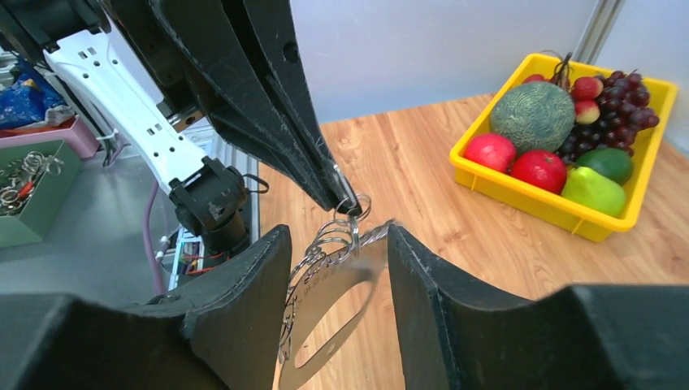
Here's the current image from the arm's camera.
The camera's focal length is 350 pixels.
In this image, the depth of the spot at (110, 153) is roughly 27 inches.
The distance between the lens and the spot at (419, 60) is 28 inches.
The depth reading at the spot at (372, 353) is 16 inches.
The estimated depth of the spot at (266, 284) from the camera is 4 inches.
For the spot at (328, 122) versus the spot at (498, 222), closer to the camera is the spot at (498, 222).
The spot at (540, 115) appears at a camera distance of 20 inches.
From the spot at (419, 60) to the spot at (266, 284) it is 27 inches.
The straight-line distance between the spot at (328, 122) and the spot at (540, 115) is 16 inches.
